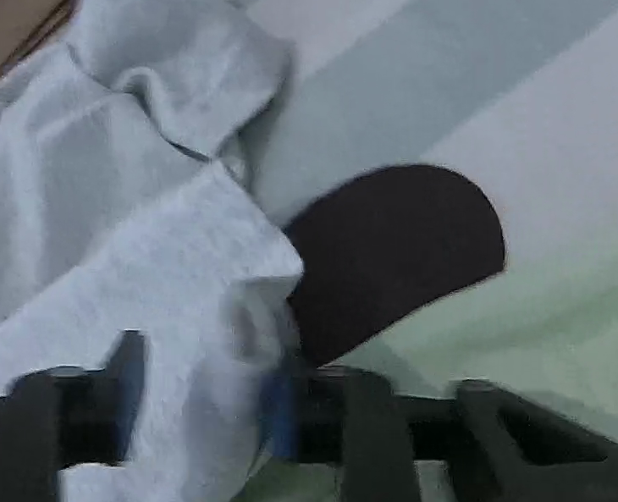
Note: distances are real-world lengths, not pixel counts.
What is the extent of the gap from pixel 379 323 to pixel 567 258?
2.14 inches

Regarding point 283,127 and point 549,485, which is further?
point 283,127

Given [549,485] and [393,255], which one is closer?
[549,485]

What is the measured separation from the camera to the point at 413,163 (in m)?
0.187

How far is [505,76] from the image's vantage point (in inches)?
7.05

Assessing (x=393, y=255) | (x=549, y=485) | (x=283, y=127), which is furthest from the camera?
(x=283, y=127)

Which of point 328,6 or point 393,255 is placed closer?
point 393,255

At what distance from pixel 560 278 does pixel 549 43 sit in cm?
7.3

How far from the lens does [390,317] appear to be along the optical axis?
0.171 metres

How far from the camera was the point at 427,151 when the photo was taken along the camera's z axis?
186 millimetres

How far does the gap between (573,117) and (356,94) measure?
7.9 cm

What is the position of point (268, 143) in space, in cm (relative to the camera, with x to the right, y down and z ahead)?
(-1.4, -3.8, 22.1)

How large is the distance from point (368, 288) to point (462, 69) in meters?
0.075

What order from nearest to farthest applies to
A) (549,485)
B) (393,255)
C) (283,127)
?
(549,485) < (393,255) < (283,127)

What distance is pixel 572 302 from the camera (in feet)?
0.471

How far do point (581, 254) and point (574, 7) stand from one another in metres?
0.080

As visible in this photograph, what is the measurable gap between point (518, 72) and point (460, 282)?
0.067 meters

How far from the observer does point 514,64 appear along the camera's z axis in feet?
0.586

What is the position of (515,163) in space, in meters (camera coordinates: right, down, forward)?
(0.058, -0.023, 0.167)

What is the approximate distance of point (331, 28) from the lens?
0.233m

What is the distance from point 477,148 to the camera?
6.95 inches

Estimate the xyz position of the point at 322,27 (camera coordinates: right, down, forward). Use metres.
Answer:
(0.007, -0.087, 0.237)

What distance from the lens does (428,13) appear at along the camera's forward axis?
20.6 centimetres
